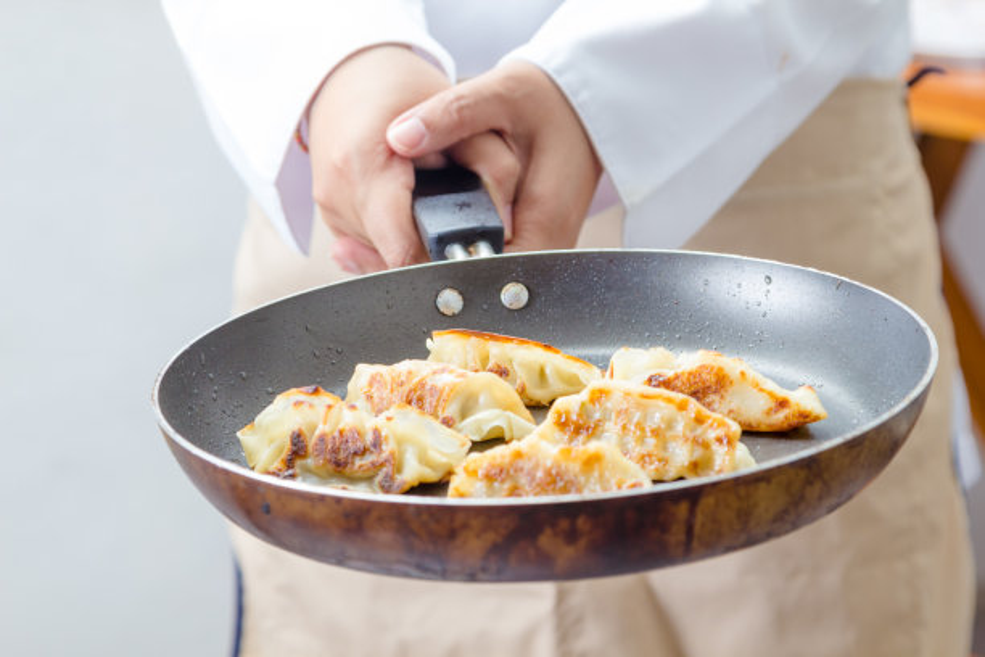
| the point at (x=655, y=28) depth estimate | 66 cm. |
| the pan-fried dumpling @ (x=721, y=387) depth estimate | 53 cm. |
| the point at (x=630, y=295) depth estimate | 59 cm. |
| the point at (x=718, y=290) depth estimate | 58 cm. |
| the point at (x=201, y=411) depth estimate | 53 cm. |
